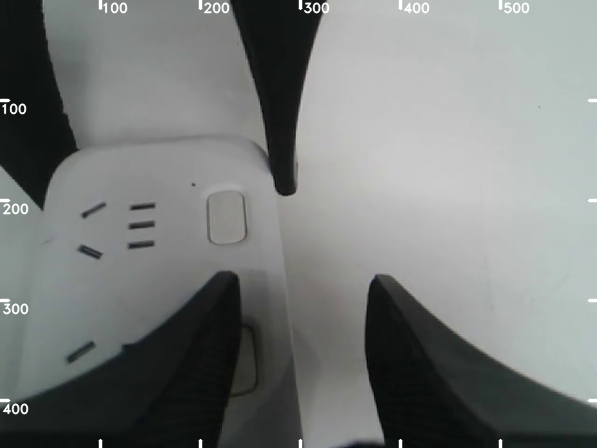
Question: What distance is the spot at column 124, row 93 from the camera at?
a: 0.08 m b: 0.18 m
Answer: b

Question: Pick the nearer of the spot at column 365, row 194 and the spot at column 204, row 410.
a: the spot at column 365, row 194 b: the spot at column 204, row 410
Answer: b

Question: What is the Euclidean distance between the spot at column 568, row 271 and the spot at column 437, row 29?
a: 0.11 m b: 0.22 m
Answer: a

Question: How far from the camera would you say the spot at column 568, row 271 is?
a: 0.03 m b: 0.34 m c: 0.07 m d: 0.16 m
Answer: d

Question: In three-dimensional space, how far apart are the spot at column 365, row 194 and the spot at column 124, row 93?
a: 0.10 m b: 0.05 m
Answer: a

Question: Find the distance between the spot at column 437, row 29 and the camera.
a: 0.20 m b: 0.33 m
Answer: a

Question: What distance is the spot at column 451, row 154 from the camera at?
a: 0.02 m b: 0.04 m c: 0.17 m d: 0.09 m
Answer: c

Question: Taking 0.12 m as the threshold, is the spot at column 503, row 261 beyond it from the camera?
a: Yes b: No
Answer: a

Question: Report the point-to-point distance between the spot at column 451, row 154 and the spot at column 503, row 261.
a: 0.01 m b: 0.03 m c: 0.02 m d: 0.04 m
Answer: d

